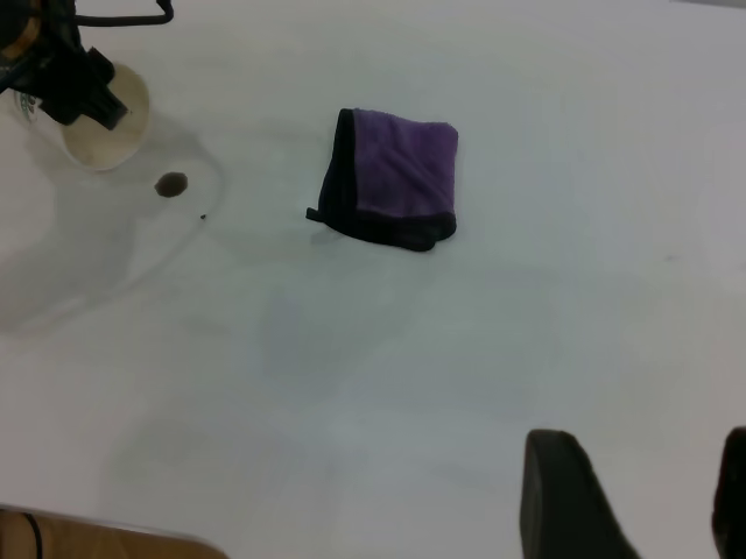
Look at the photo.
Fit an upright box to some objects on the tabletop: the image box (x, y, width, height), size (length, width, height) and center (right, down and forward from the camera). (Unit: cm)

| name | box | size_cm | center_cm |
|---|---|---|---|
| purple cloth | [353, 109, 105, 109] | [10.0, 8.6, 2.0] | [2.6, -9.4, 59.6] |

